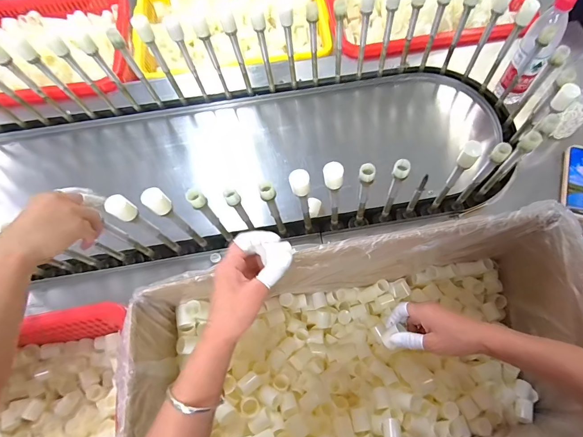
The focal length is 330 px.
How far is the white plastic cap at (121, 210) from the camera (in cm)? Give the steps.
Edges: (105, 199), (137, 216)
Actual size ≈ 5.1 cm
Size in the image = √((137 - 105)² + (216 - 199)²) = 36 px
Depth = focal length × actual size / size in the image = 330 × 5.1 / 36 = 46.7 cm
